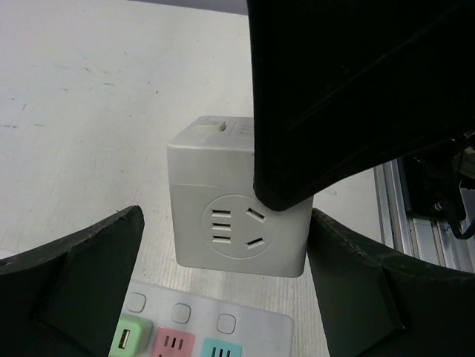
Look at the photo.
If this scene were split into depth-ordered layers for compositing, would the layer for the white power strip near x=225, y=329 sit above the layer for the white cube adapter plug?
no

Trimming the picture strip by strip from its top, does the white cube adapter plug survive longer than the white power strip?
no

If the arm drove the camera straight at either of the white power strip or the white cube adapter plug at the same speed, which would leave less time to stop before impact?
the white cube adapter plug

